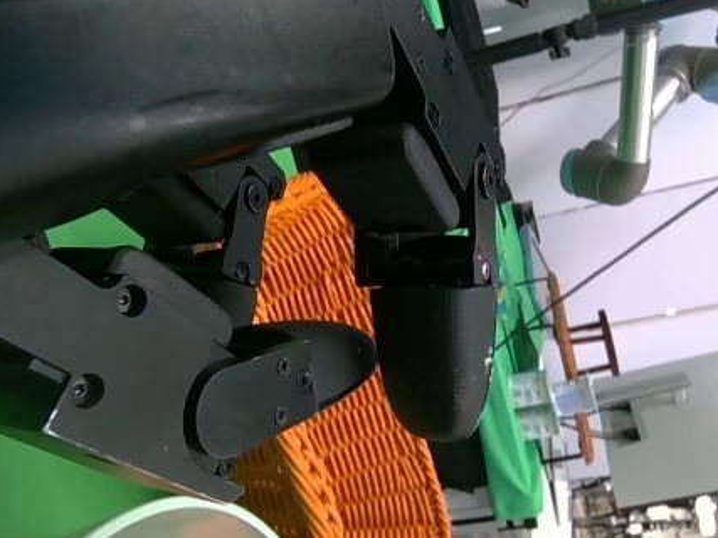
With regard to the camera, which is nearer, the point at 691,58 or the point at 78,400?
the point at 78,400

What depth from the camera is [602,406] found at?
143.0 cm

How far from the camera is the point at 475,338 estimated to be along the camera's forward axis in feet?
0.435

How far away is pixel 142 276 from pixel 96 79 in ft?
0.109

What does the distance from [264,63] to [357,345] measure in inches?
2.89

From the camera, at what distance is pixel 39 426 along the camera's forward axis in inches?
3.13

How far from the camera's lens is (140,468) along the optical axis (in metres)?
0.091

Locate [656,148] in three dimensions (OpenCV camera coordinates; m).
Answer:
(0.799, -0.323, 1.707)

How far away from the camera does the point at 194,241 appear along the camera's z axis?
0.139 m

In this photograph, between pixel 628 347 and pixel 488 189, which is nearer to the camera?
pixel 488 189

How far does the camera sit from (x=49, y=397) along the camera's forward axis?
0.266 feet

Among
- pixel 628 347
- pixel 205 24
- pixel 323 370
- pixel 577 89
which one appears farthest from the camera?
pixel 628 347

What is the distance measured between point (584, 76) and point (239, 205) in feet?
5.625

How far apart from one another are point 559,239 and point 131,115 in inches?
74.48

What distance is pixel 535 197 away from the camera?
5.977 ft

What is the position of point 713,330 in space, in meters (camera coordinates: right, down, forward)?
(1.061, 0.183, 1.879)

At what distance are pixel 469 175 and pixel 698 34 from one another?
162.6 centimetres

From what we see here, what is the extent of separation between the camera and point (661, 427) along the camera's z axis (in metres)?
1.304

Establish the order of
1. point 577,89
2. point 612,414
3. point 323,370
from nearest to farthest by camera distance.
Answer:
point 323,370, point 612,414, point 577,89

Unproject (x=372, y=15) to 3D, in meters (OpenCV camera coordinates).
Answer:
(0.002, -0.035, 0.091)

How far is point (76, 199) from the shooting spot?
0.223 ft

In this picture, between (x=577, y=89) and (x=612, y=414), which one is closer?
(x=612, y=414)

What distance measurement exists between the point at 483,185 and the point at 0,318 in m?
0.092
